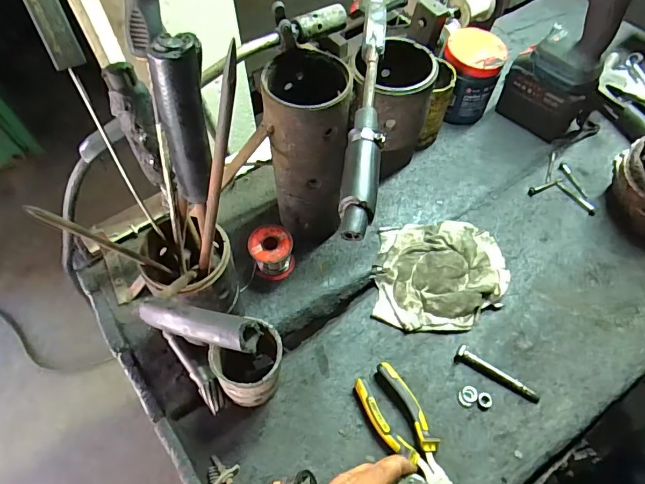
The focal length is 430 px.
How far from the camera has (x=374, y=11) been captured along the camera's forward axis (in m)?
0.440

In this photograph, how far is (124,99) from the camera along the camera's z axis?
31.5cm

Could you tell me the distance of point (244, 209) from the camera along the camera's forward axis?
2.034 feet

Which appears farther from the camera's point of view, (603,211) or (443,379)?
(603,211)

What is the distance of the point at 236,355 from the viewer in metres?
0.520

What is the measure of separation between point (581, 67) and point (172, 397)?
0.689 meters

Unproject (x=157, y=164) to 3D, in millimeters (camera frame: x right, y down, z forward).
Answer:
(-132, -62, 344)

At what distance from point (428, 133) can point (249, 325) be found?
0.519 m

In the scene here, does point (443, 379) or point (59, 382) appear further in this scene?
point (59, 382)

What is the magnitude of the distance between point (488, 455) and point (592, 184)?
437 millimetres

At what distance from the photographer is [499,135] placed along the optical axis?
70.6 centimetres

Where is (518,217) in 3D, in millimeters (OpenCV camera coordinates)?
(284, -35, 624)

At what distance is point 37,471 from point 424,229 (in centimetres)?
133.8

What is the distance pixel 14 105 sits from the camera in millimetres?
1628

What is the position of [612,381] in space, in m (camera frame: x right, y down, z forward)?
(0.343, 0.165, 0.509)

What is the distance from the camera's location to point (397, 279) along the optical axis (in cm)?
55.6

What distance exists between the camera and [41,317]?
145.6cm

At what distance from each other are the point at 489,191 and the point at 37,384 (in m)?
1.423

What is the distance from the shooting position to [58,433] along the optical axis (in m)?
1.286

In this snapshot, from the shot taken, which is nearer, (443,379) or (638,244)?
(443,379)

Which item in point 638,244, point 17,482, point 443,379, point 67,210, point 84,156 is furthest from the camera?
point 17,482

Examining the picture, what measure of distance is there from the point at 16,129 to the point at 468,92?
1737mm

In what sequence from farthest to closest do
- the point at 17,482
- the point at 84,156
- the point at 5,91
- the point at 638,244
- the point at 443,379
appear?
the point at 5,91 > the point at 17,482 > the point at 638,244 > the point at 443,379 > the point at 84,156
